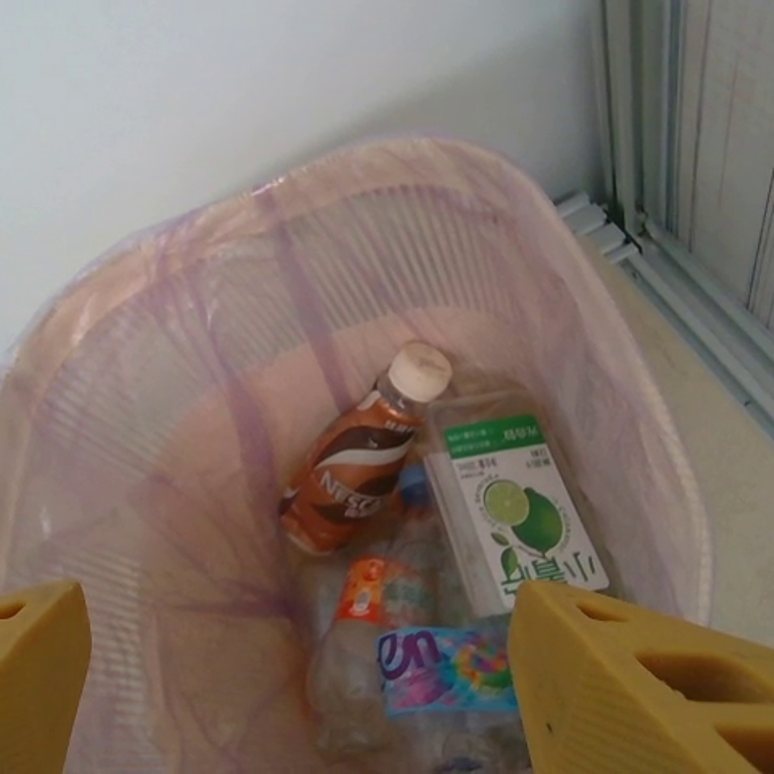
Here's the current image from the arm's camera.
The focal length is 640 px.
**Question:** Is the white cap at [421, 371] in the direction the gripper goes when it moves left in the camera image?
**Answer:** no

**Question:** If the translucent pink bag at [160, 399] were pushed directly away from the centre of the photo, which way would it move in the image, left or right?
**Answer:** left

